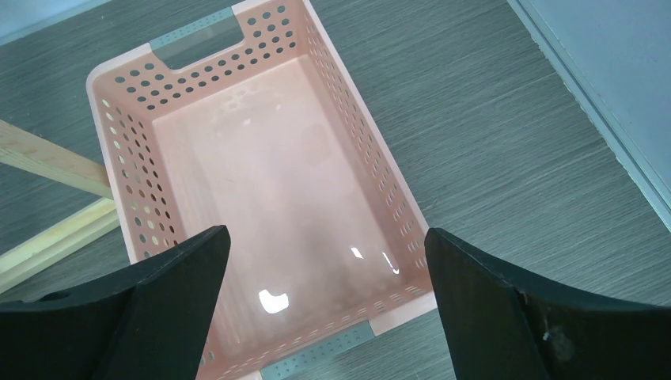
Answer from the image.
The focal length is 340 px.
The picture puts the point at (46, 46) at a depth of 42.1 cm.
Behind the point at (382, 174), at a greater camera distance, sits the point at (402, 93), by 7.2 cm.
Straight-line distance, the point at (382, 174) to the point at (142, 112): 26.0 cm.
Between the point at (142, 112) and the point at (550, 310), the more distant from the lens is the point at (142, 112).
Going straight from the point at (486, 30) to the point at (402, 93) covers 12.0 cm.
